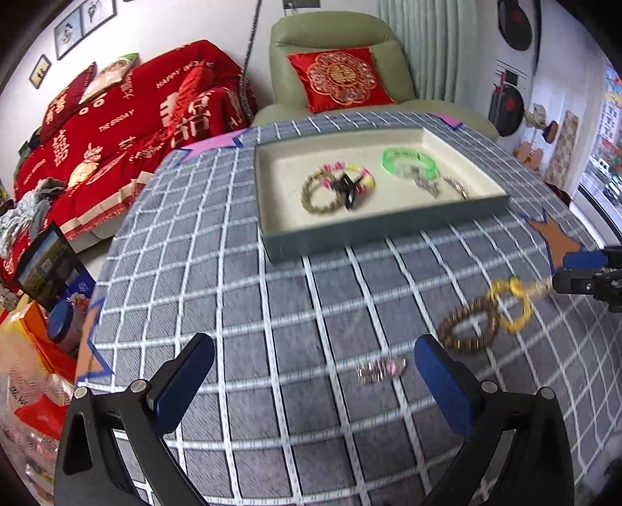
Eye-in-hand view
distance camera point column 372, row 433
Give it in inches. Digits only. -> 4.6
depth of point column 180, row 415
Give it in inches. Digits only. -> 2.6
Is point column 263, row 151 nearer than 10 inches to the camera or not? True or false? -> False
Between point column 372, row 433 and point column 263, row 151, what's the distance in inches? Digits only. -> 14.0
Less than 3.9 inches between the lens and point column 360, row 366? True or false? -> False
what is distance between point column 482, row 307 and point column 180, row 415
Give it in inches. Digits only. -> 7.7
